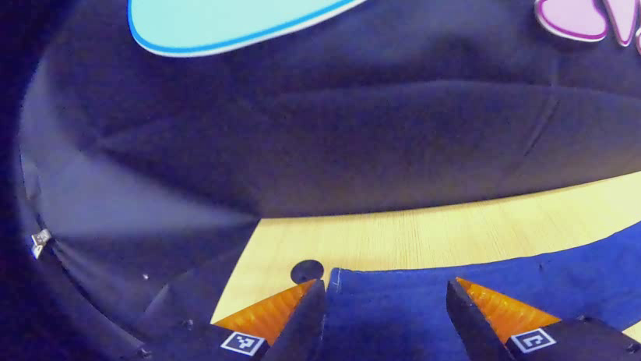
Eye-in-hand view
is pixel column 237, row 102 further away than 0.43 m from cam
No
What's the camera's distance to the wooden table at column 433, row 239, in m?
0.340
Work out how far the blue jeans at column 551, row 286 is from the camera's viewpoint. Report lengths in m.
0.192
Tell me the depth offset from pixel column 567, row 274 to pixel column 414, row 221. Report lengths in m.
0.192
Judging by depth only, is pixel column 494, row 252 nearer to the viewer than pixel column 302, row 207?
Yes
Along the viewing direction, how far away is pixel column 287, row 265, in m?
0.381
From this vantage point, how far off is pixel column 368, row 190, in m?
0.363
